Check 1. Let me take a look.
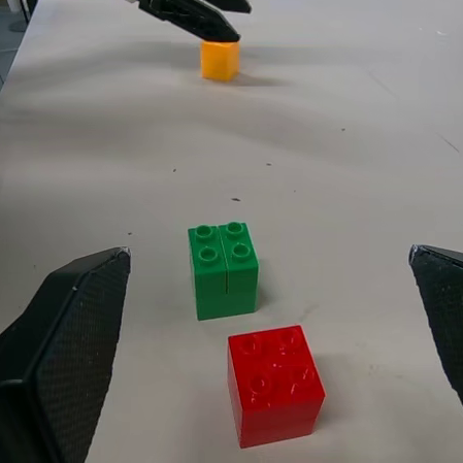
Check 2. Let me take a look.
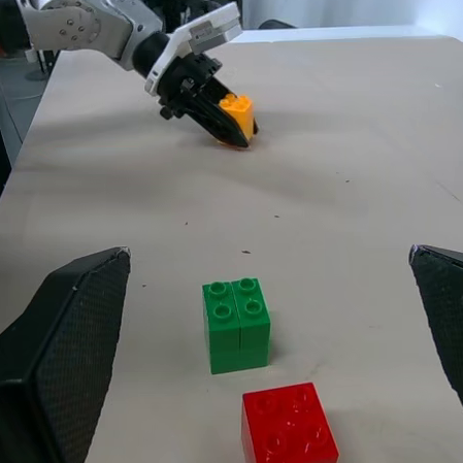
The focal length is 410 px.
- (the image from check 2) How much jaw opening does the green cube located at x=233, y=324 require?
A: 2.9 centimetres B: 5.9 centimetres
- A
